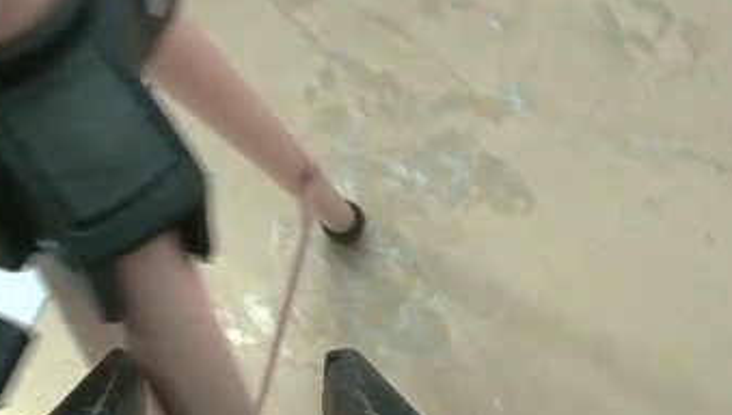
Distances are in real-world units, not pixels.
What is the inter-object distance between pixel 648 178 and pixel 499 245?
0.268ft

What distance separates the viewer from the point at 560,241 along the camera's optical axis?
0.443 metres

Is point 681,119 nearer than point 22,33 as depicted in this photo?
No

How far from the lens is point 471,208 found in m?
0.450

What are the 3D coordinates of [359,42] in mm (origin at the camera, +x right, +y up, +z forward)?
(-5, 85, 498)

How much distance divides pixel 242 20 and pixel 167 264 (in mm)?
404

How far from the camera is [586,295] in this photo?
16.93 inches

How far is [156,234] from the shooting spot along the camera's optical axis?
0.364 ft

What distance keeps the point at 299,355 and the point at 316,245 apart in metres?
0.056

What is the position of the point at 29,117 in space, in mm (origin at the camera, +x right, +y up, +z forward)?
(-39, 10, 106)

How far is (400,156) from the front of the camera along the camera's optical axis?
0.463 meters

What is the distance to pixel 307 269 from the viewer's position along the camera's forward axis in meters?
0.428

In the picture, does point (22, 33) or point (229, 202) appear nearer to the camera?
point (22, 33)

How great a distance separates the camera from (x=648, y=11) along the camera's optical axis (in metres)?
0.519

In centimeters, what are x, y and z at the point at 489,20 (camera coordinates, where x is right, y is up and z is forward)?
(6.2, 9.7, 51.1)

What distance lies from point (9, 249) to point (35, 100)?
22mm

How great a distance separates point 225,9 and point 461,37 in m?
0.125

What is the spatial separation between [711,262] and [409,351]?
14.4 cm

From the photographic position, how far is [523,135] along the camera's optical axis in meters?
0.474

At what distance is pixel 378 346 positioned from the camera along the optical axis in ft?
1.347
